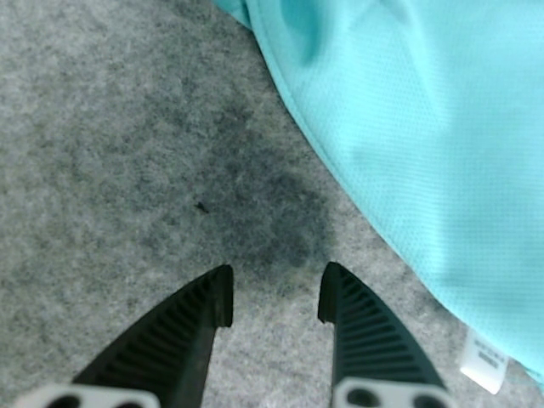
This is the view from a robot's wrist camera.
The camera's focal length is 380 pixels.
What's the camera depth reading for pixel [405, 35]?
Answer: 13.8 centimetres.
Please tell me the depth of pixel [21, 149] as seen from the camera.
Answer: 13.0 centimetres.
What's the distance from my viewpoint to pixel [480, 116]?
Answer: 14.1 centimetres.
